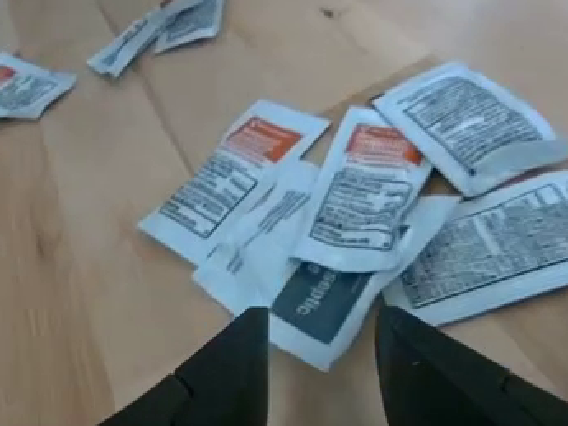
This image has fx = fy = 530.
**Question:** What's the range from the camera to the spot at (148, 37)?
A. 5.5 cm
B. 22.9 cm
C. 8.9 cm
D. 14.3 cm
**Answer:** B

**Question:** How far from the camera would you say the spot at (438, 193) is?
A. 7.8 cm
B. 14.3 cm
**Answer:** B

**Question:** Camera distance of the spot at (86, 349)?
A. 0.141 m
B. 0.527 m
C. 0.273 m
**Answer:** A

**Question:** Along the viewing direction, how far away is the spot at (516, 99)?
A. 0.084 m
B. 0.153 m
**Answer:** B

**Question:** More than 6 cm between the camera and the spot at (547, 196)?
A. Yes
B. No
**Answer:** A

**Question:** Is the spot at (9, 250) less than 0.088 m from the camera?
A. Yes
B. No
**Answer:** B

